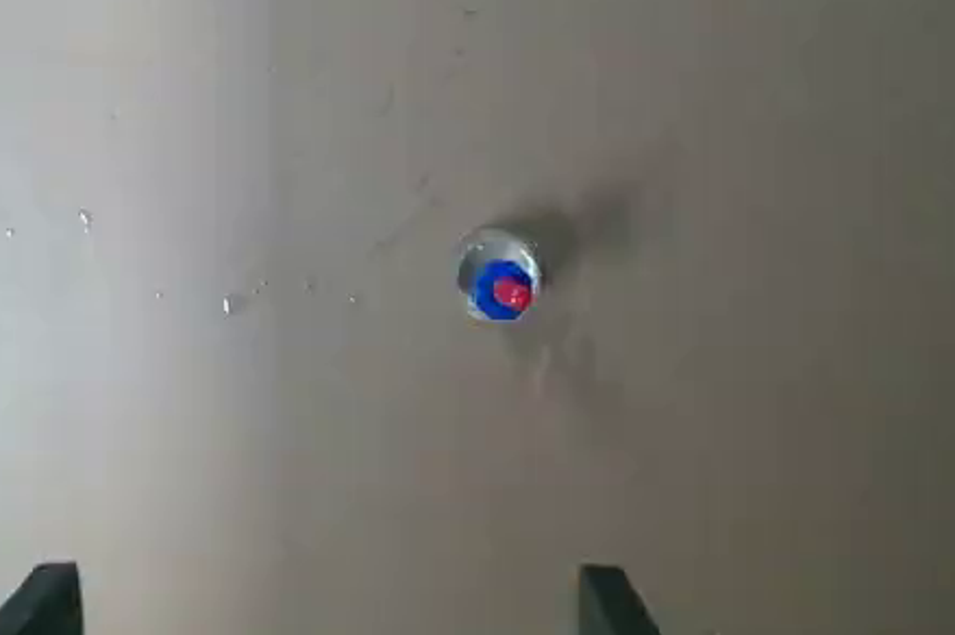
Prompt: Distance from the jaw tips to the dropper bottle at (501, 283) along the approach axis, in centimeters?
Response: 34.3 cm

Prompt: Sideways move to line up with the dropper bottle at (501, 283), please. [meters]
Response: right by 0.076 m

